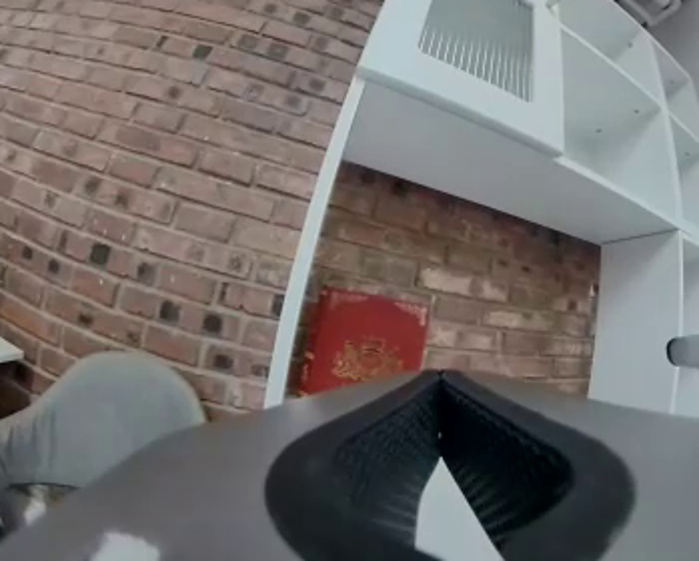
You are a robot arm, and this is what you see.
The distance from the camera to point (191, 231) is 579 mm.
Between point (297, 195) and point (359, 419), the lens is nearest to point (359, 419).
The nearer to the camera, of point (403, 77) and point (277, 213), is point (403, 77).
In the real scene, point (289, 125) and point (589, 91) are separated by 711 mm, point to point.
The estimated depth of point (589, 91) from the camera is 470 mm.
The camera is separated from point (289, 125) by 603 mm.
